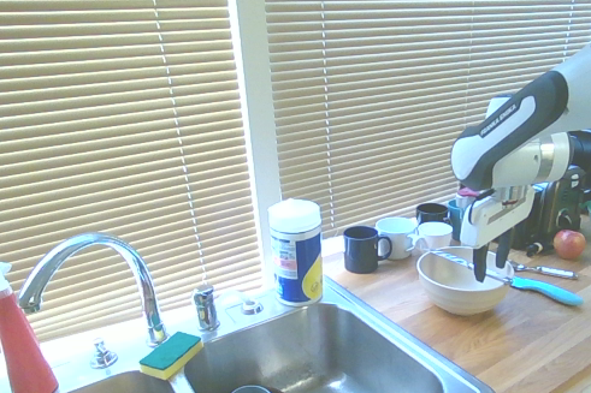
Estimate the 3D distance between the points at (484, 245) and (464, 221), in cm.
7.4
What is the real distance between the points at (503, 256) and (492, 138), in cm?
37.7
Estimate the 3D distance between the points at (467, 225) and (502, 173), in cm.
14.6
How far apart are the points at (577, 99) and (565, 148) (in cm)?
19.0
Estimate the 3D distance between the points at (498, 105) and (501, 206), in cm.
17.9
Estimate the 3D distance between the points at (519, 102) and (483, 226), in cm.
28.2
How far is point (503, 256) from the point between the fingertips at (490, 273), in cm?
4.4
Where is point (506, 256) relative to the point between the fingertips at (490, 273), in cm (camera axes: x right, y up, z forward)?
3.2, 3.3, 0.2
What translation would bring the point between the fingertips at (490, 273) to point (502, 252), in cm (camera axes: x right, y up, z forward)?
2.6, 4.1, 0.5
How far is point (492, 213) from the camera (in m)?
0.837
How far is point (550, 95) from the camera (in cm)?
54.4
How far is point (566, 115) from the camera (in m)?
0.545
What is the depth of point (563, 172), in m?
0.718
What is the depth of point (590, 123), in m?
0.544
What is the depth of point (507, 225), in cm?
89.0
